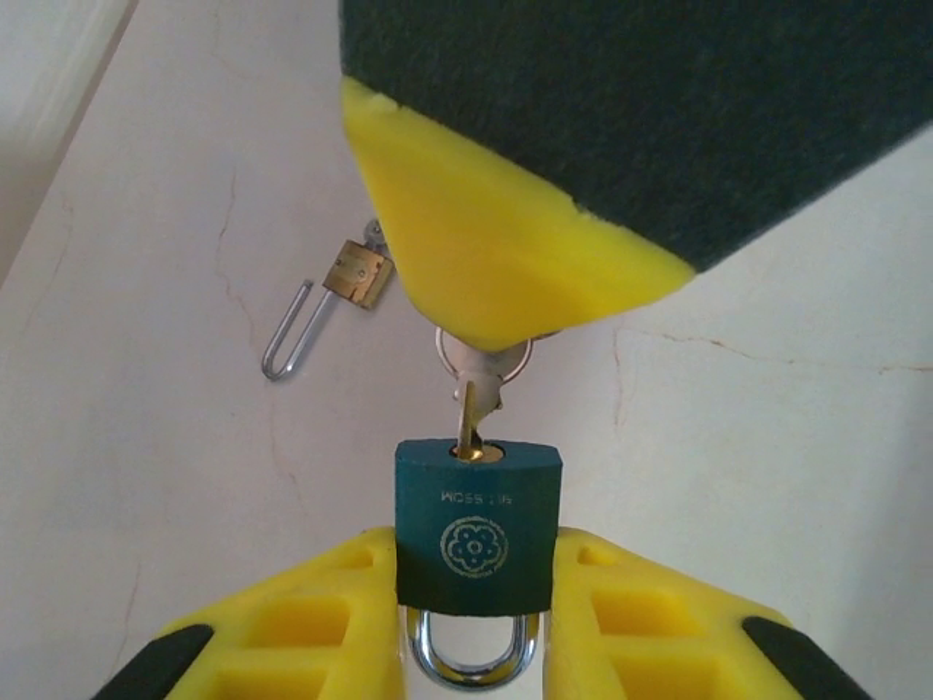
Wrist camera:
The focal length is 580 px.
What's the actual width across the teal metal padlock near (474, 521)? Round it. Answer: About 2 cm.
Estimate the distance between the camera and the teal metal padlock near (474, 521). Round it. Answer: About 8 cm.
